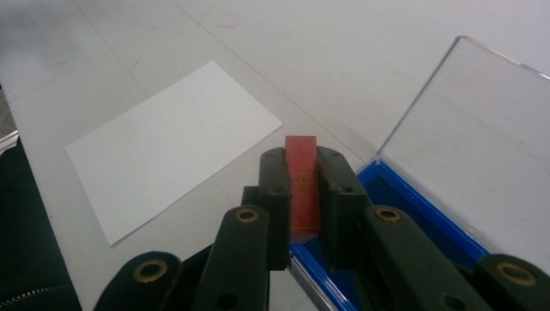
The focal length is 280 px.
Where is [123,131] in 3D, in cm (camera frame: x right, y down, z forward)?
(-12.6, -2.0, 23.6)

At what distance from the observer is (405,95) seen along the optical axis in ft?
0.760

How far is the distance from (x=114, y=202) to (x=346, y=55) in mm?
231

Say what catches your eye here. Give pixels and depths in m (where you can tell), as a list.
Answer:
- glossy blue plastic box (415, 217)
- smooth red plastic stamp (302, 184): 0.095 m
- matt white paper sheet (173, 147): 0.223 m

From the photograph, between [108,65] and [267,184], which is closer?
[267,184]

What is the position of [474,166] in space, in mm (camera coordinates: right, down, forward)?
(138, 8, 194)

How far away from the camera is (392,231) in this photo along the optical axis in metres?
0.065

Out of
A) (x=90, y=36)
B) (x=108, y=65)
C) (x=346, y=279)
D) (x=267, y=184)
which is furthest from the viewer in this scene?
(x=90, y=36)

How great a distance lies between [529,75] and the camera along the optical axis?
0.764 feet

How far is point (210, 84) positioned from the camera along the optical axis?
0.256 metres

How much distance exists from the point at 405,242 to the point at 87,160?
0.793 ft

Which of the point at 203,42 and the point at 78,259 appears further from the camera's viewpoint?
the point at 203,42

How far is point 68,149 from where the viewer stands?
231 mm

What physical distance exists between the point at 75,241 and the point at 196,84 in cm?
15.4

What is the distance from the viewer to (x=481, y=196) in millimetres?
182

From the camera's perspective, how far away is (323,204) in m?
0.087

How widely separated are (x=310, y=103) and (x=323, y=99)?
0.012m

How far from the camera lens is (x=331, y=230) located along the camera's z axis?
0.078 metres
